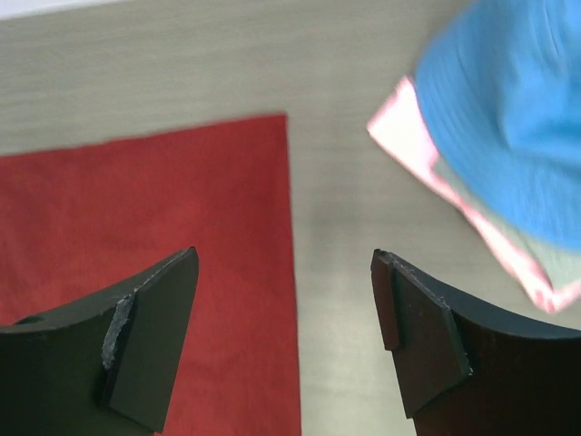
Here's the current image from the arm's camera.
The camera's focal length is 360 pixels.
Input: If I'm looking through this camera, how far away is pixel column 149, row 93? Answer in a sentence.
Output: It's 396 millimetres away.
Input: Out of pixel column 510, row 136 and pixel column 398, row 253, which one is the farther away? Answer in a sentence.
Output: Pixel column 398, row 253 is the more distant one.
Input: Pixel column 309, row 399 is how far from the camera? Answer in a sentence.
Output: That's 326 millimetres.
Input: Work out how far pixel column 309, row 399 is from pixel column 149, row 93. Tell me briefly.
Output: Somewhere around 361 millimetres.
